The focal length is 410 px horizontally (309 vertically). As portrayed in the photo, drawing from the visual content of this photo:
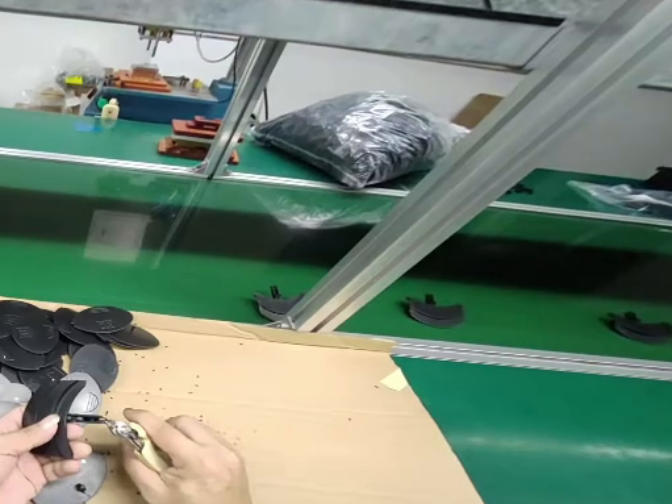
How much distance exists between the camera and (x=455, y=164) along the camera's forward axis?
45.7 centimetres

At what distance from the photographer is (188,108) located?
1.401m

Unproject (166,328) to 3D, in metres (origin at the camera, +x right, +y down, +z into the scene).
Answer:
(-0.164, 0.110, 0.478)

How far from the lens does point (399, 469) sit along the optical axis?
467 millimetres

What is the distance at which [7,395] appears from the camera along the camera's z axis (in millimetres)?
283

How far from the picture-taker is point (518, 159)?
449 mm

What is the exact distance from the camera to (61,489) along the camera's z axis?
0.817 feet

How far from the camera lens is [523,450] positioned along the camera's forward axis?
1.929ft

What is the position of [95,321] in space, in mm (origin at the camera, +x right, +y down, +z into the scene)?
(-232, 91, 424)

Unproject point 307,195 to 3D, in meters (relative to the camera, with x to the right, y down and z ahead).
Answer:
(-0.062, -0.190, 1.240)

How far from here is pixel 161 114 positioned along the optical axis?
4.505 ft

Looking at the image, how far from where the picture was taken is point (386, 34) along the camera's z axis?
0.371m
